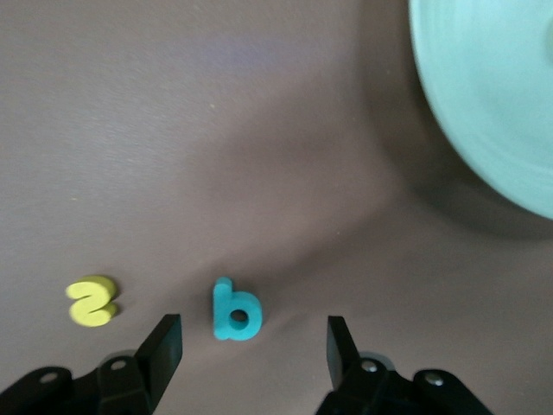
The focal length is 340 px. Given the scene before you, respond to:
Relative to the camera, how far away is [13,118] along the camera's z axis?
0.500ft

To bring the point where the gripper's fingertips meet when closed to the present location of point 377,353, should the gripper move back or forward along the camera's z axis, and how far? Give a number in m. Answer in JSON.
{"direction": "forward", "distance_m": 0.022}

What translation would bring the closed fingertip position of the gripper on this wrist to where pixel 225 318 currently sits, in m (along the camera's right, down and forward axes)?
(-0.016, -0.004, 0.006)

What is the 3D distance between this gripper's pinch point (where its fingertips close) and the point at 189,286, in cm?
4.2

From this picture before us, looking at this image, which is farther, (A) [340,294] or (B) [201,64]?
(A) [340,294]

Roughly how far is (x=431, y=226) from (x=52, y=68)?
19.4cm

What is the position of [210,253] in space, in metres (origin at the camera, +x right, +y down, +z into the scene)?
(-0.035, 0.023, 0.170)

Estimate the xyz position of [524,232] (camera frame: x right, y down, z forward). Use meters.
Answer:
(0.127, 0.012, 0.171)

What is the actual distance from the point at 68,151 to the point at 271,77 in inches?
3.99

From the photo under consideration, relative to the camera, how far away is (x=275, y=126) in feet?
0.51

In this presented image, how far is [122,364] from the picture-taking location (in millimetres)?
111

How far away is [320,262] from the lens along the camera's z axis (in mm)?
173

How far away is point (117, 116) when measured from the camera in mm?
153

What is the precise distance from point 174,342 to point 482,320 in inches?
6.40

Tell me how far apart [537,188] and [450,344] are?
0.311ft

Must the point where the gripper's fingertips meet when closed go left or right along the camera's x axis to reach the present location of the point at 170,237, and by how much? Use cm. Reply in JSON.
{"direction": "left", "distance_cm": 4.3}

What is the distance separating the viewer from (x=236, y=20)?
14.6 centimetres

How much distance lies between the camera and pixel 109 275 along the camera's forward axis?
6.73 inches

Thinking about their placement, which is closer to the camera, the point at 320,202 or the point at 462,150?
the point at 462,150

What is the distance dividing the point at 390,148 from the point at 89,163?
0.14 meters

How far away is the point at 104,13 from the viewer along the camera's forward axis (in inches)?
5.66

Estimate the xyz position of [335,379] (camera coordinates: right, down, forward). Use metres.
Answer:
(0.022, 0.066, 0.129)

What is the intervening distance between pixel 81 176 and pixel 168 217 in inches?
1.76

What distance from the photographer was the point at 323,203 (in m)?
0.17
